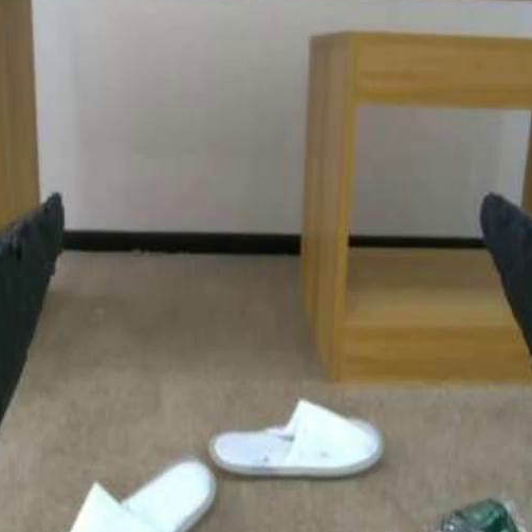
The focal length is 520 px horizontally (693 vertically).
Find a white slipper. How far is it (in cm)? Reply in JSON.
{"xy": [323, 443], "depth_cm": 70.5}
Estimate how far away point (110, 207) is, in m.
1.45
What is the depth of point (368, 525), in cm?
62.8
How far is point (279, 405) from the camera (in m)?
0.83
